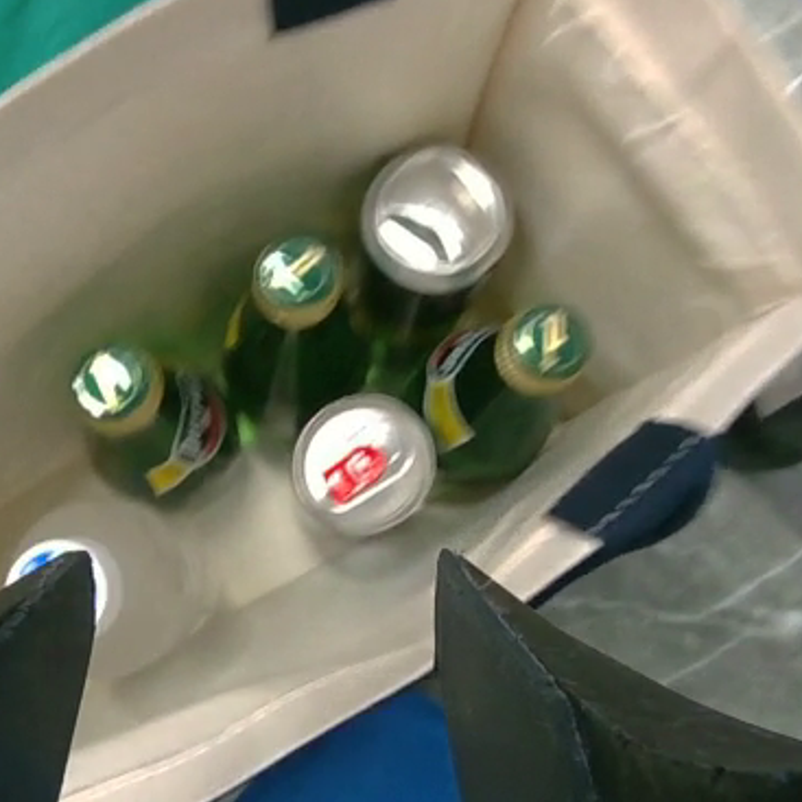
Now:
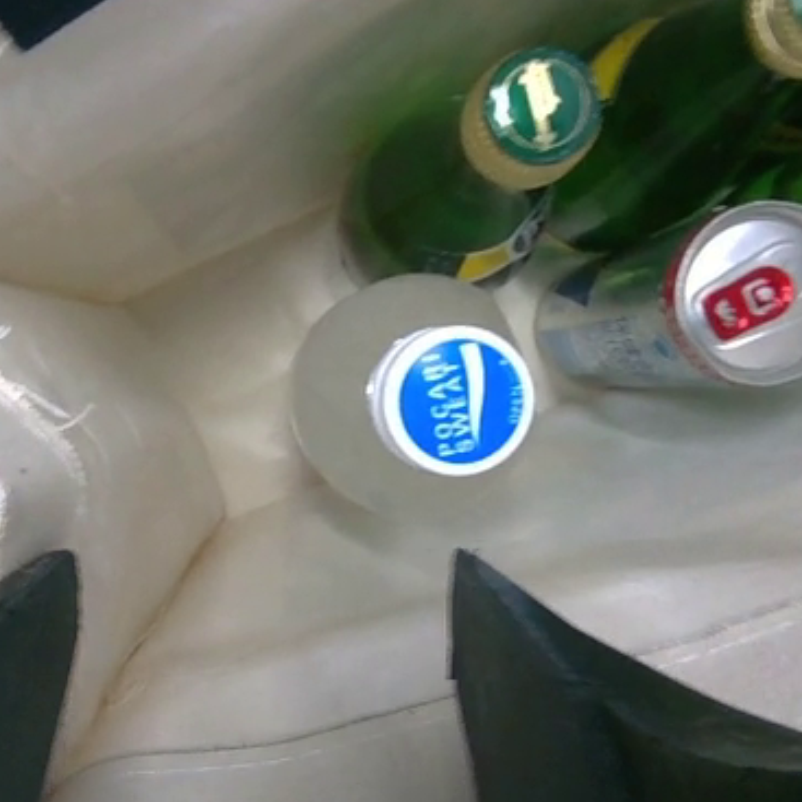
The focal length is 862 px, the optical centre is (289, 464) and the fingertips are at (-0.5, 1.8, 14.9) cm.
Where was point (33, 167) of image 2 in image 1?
out of view
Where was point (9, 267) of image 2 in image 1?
out of view
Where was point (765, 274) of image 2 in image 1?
[362, 449]
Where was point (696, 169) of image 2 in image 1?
[313, 380]
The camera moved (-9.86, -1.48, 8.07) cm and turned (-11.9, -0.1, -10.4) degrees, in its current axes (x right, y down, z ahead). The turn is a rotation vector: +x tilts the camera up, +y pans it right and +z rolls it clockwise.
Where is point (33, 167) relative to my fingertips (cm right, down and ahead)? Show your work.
In image 1: out of view, so can't triangulate
Depth ≈ 16.6 cm
Right of the camera = (x − centre x) × depth ÷ focal length = (33 − 289) × 16.6 ÷ 862 = -4.9 cm
Down from the camera = (y − centre y) × depth ÷ focal length = (167 − 464) × 16.6 ÷ 862 = -5.7 cm
Offset = (right, down, depth) − fingertips = (-4.9, -5.7, 16.6) − (-0.5, 1.8, 14.9) = (-4.4, -7.5, 1.7) cm
Between the fingers? no
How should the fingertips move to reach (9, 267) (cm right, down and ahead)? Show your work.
In image 1: out of view, so can't triangulate
Depth ≈ 20.5 cm
Right of the camera = (x − centre x) × depth ÷ focal length = (9 − 289) × 20.5 ÷ 862 = -6.7 cm
Down from the camera = (y − centre y) × depth ÷ focal length = (267 − 464) × 20.5 ÷ 862 = -4.7 cm
Offset = (right, down, depth) − fingertips = (-6.7, -4.7, 20.5) − (-0.5, 1.8, 14.9) = (-6.2, -6.5, 5.6) cm
Between the fingers? no
